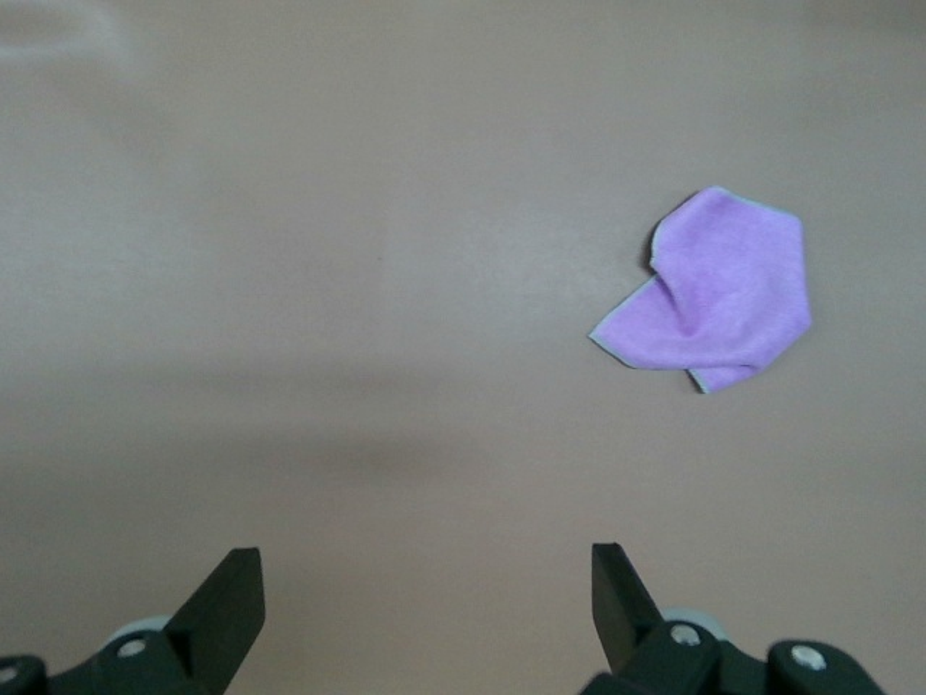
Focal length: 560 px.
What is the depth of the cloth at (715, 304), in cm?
60.8
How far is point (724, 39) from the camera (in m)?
0.59
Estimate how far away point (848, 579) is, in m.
0.62
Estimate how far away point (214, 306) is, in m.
0.61
